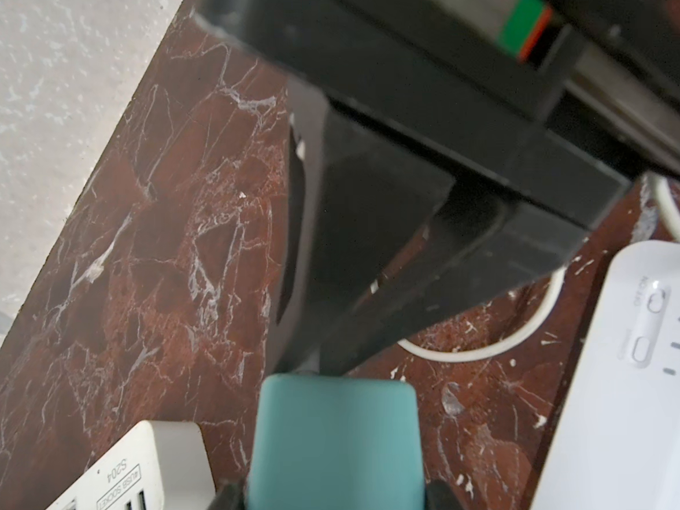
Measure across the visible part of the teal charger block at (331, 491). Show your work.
Real size ≈ 3.8 cm
Opposite edges: (246, 491), (424, 491)
Size in the image = 424 − 246 = 178 px
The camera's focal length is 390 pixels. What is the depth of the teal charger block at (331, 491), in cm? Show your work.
Depth = focal length × real size / size in the image = 390 × 3.8 / 178 = 8.3 cm
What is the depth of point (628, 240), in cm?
14.3
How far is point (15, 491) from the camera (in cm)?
29.1
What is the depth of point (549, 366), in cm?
14.2
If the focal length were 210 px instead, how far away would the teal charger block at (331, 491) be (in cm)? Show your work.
Depth = focal length × real size / size in the image = 210 × 3.8 / 178 = 4.5 cm
